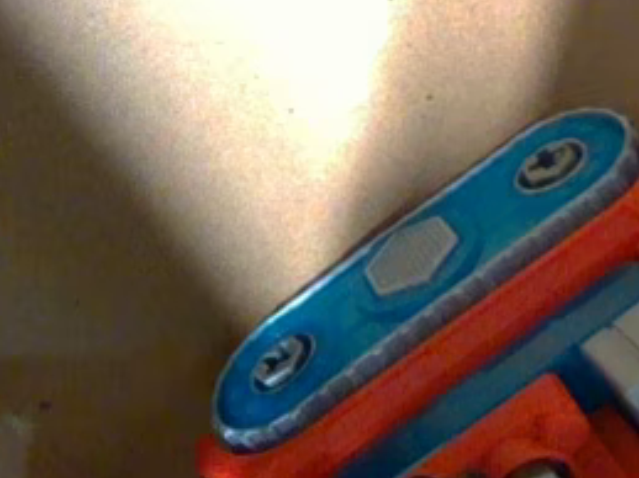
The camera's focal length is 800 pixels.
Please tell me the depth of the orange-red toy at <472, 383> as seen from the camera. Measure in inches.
roughly 4.3 inches
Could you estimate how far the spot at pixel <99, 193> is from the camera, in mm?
roughly 136 millimetres
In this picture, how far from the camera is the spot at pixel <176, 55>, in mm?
roughly 131 millimetres
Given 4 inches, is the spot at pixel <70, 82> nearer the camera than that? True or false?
false
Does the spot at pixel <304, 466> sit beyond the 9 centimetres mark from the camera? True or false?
true
